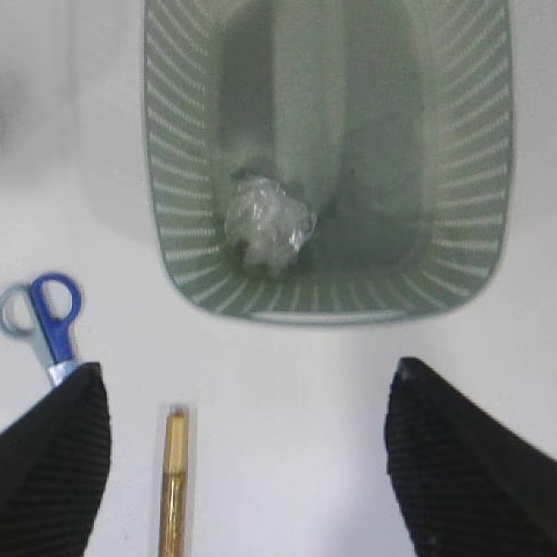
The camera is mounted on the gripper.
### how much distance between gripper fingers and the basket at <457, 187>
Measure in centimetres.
21.6

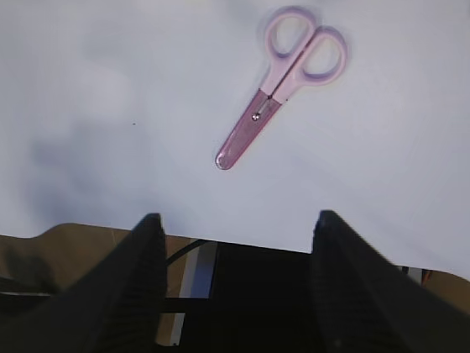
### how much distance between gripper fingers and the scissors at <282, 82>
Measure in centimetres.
15.4

